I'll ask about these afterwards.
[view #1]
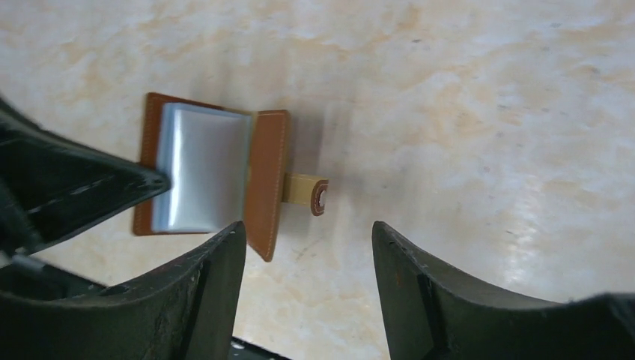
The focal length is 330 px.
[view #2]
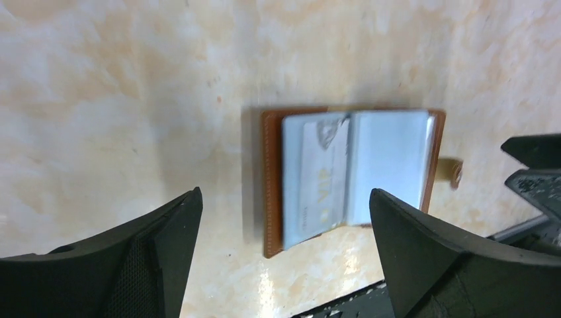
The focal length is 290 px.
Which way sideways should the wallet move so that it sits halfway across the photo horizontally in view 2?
left

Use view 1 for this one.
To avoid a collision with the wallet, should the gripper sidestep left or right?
right

